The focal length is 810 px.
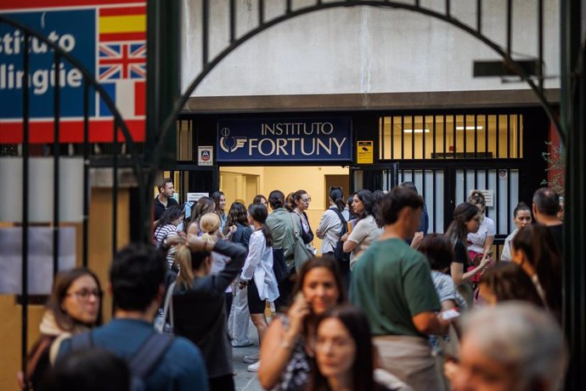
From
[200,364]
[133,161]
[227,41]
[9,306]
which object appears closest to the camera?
[200,364]

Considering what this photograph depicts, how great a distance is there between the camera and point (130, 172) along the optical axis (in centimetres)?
430

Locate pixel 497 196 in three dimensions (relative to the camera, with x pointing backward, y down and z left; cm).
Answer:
(-1412, 2, -357)

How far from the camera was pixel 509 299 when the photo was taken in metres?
4.23

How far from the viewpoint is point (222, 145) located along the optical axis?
1495 centimetres

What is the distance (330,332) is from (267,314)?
9.72 meters

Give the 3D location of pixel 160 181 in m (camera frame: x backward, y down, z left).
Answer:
(-4.70, -0.08, 0.77)

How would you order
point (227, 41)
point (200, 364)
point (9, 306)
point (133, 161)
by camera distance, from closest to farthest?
point (200, 364) < point (133, 161) < point (9, 306) < point (227, 41)

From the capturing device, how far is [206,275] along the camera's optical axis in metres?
5.48

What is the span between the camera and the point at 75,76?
4645 mm

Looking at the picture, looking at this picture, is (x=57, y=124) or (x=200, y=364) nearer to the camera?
(x=200, y=364)

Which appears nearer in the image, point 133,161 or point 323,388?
point 323,388

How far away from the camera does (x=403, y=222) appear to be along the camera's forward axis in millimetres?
4652

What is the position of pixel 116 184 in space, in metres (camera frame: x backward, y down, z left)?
(-4.26, -0.06, 0.93)

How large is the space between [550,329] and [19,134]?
352 cm

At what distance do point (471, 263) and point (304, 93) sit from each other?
5283 mm

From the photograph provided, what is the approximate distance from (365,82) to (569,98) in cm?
923

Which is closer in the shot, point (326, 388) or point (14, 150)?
point (326, 388)

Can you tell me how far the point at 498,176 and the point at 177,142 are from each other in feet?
19.2

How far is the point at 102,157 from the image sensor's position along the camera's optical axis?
4453 millimetres

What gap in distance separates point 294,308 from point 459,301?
243 cm

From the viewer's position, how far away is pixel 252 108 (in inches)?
535

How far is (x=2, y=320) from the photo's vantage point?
195 inches
